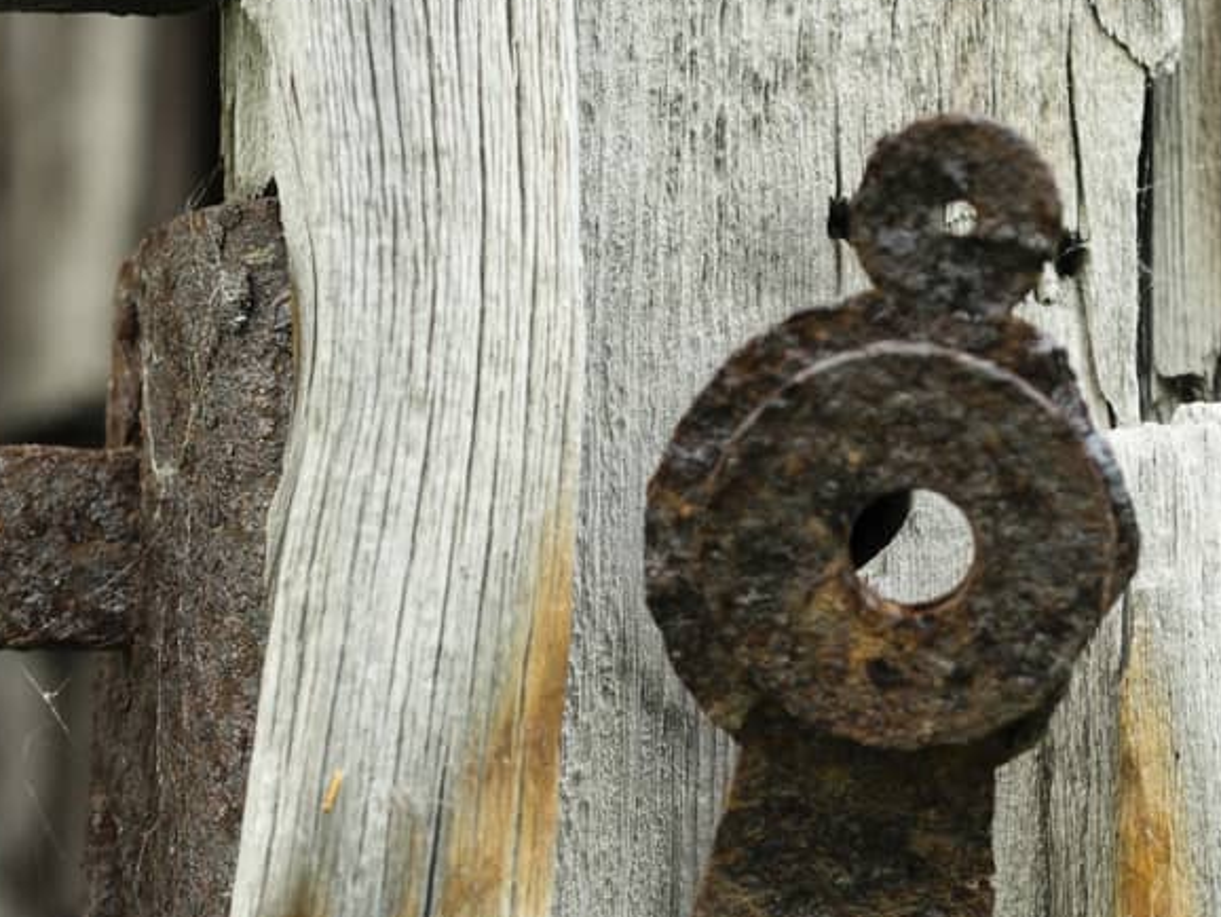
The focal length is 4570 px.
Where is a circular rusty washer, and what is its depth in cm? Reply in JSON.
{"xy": [812, 592], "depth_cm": 52.4}
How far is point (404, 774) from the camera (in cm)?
51.8
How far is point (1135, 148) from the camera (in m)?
0.58
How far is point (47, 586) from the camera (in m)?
0.57
